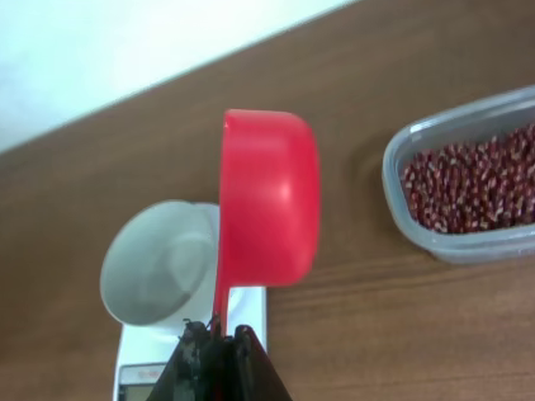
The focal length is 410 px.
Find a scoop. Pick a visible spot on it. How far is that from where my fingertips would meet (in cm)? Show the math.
Where the fingertips would meet: pixel (226, 344), depth ~ 9.5 cm
Scoop: pixel (269, 168), depth ~ 9.6 cm
Ahead = object depth - fingertip depth = 9.6 - 9.5 = 0.1 cm
Right of the fingertips ~ 1.0 cm
Down from the fingertips ~ -4.1 cm
Straight-line distance = sqrt(ahead**2 + right**2 + down**2) = sqrt(0.1**2 + 1.0**2 + (-4.1)**2) = 4.2 cm
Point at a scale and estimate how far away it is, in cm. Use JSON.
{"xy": [147, 345], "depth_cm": 39.6}
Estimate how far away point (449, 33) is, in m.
0.467
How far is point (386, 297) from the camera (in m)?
0.344
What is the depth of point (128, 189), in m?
0.575
